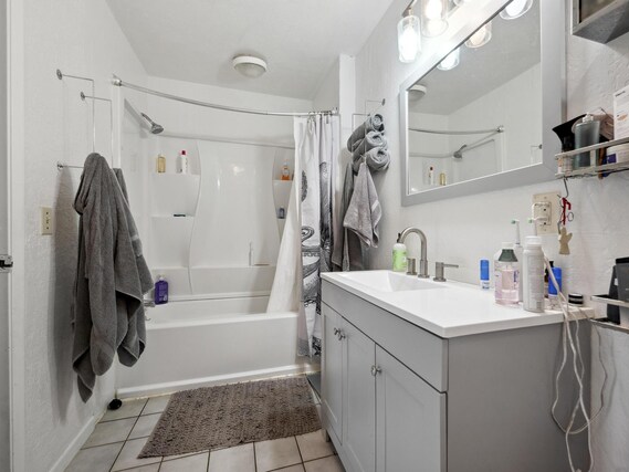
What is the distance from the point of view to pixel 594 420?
693 mm

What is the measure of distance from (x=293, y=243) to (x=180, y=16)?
1.68 meters

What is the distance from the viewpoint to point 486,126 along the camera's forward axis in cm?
106

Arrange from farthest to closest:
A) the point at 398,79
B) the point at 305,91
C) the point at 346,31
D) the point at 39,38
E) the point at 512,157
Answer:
1. the point at 305,91
2. the point at 346,31
3. the point at 398,79
4. the point at 39,38
5. the point at 512,157

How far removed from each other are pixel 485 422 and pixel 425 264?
735 millimetres

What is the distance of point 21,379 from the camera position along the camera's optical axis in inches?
42.3

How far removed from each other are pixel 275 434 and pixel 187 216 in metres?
2.05

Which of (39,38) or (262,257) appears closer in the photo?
(39,38)

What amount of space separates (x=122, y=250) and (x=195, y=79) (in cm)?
201

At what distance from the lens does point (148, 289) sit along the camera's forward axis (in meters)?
1.49

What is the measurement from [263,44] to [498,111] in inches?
71.7

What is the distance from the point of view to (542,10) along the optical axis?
821 mm

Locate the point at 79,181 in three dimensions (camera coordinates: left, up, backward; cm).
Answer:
(121, 28, -150)

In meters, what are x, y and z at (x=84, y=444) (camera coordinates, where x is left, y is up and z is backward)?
(1.15, -1.05, -1.46)

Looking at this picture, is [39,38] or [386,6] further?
[386,6]

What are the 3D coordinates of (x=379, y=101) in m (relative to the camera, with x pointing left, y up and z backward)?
(-0.43, 0.88, -1.81)

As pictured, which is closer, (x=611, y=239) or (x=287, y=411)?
(x=611, y=239)

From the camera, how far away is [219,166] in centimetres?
287

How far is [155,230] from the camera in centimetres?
267

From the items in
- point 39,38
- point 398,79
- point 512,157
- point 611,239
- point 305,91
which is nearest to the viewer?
point 611,239

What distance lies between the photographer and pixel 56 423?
50.7 inches

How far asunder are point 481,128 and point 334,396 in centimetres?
129

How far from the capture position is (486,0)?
1019 mm
